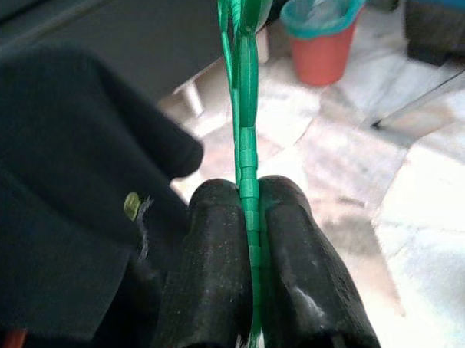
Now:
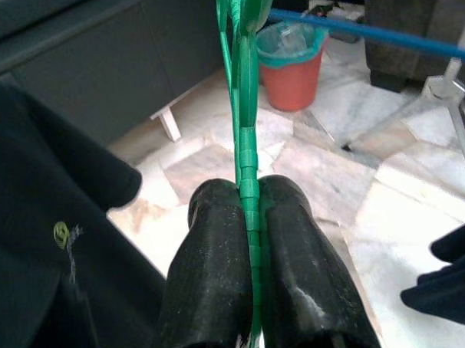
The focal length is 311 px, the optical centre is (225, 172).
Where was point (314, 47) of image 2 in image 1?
[347, 17]
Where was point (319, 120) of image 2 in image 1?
[349, 96]
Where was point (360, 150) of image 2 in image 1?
[391, 129]
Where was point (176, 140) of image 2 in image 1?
[198, 115]
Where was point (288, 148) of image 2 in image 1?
[315, 125]
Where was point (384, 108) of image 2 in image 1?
[421, 84]
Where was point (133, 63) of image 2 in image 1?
[158, 33]
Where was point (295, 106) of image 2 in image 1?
[323, 80]
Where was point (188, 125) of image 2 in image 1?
[212, 99]
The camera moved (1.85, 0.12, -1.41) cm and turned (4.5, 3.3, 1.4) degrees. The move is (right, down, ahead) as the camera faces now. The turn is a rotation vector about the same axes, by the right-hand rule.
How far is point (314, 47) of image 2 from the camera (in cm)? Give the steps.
Same point in image 1: (347, 17)
Lens distortion: small
Corrected for the turn = (347, 17) rotated by (-4.5, -3.3, -1.4) degrees = (320, 47)
Shift in x = 320 - 314 = 6 px, too small to triangulate
Estimated depth ≈ 100.3 cm
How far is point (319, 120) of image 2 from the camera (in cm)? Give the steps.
Same point in image 1: (349, 96)
Lens distortion: small
Corrected for the turn = (349, 96) rotated by (-4.5, -3.3, -1.4) degrees = (325, 120)
Shift in x = 325 - 319 = 6 px, too small to triangulate
Estimated depth ≈ 116.1 cm
